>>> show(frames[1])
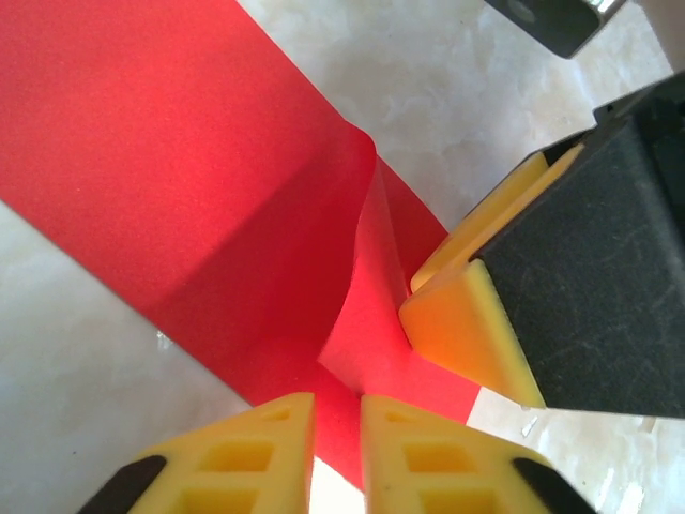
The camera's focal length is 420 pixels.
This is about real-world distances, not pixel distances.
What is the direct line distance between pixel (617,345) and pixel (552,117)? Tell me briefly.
7.1 inches or so.

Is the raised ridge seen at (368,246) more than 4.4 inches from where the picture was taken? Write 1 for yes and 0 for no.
1

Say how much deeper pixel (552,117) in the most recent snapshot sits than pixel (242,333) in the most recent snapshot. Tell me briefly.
Around 3.9 inches deeper.

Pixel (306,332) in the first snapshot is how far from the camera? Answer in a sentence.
The camera is 5.1 inches from pixel (306,332) in the first snapshot.

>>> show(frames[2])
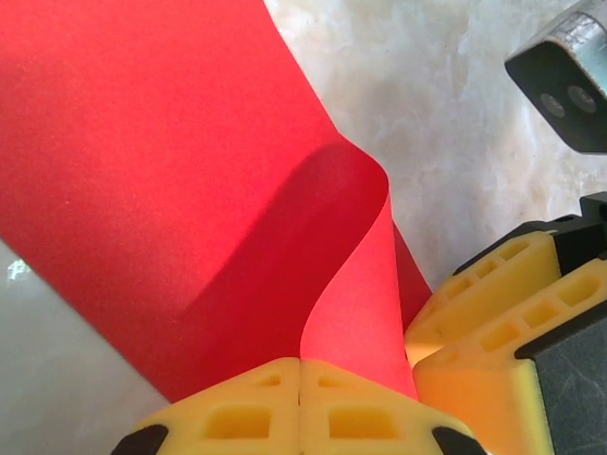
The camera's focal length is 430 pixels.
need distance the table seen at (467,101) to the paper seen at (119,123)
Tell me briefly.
Roughly 6.8 inches in a straight line.

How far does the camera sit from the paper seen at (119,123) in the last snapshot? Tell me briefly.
The depth is 3.8 inches.

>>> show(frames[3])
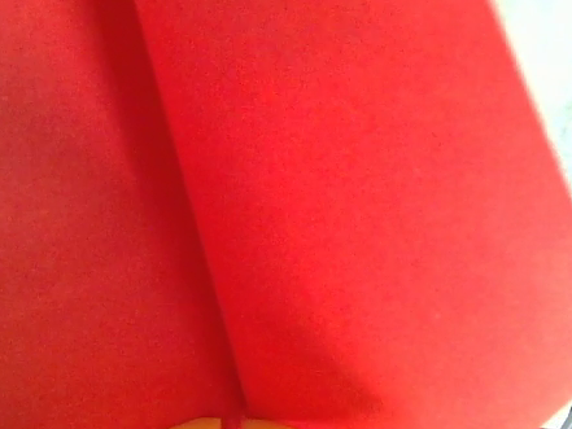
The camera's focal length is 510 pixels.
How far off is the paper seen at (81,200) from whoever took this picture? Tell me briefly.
About 2.5 inches.

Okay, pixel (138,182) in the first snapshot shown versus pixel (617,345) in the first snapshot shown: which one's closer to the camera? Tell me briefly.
Pixel (617,345) in the first snapshot shown.

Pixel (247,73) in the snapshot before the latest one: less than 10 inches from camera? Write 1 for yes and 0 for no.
1

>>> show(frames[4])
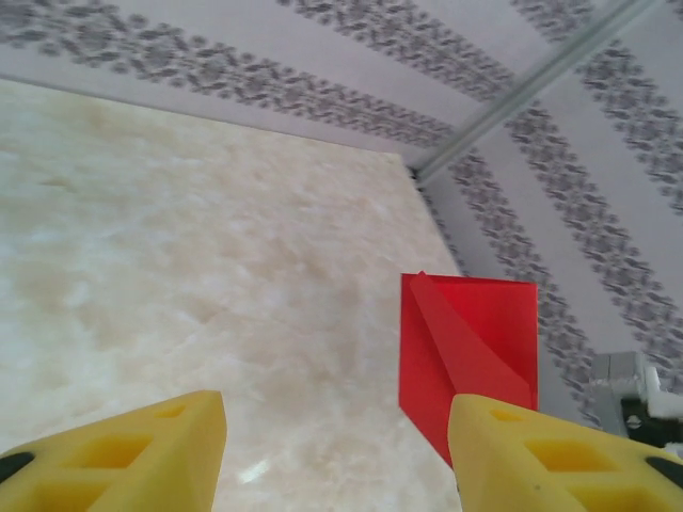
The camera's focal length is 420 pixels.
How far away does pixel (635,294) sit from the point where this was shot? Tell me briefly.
Roughly 25.3 inches.

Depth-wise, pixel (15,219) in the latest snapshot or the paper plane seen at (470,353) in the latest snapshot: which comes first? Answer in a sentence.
The paper plane seen at (470,353) in the latest snapshot sits closer.

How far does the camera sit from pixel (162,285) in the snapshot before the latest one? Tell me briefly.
About 2.9 inches from the camera.

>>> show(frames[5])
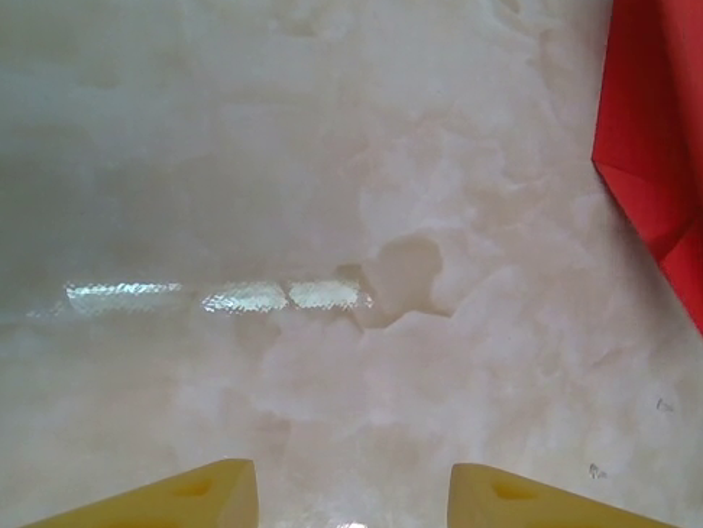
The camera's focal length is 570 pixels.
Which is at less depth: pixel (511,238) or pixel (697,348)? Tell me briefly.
Pixel (511,238), it seems.

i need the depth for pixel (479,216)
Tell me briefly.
It's roughly 7.7 inches from the lens.

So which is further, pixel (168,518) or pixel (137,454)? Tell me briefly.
Pixel (137,454) sits farther back.

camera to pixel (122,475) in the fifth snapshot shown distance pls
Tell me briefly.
Depth: 5.3 inches.

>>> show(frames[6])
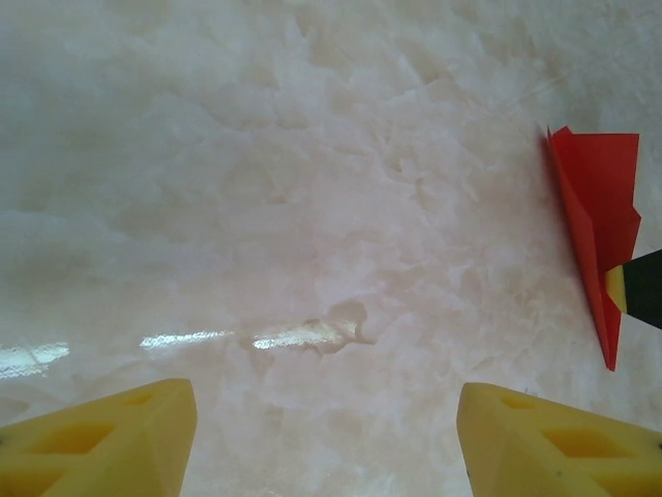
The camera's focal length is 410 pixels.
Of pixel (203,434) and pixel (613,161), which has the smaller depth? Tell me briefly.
The closer one is pixel (203,434).

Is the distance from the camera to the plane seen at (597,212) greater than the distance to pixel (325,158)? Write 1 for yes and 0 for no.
1

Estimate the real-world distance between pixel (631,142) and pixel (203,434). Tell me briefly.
Roughly 15.1 inches in a straight line.

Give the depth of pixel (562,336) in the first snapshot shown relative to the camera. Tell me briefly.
Depth: 3.2 inches.

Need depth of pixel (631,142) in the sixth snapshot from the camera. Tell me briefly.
Estimated at 13.1 inches.

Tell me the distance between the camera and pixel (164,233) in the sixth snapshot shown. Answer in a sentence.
Pixel (164,233) in the sixth snapshot shown sits about 7.6 inches away.

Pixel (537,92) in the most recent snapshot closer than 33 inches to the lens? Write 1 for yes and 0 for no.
1

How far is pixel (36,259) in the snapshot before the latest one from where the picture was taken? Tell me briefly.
It's 4.9 inches away.

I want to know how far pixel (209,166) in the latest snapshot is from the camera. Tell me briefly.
Maybe 8.2 inches.

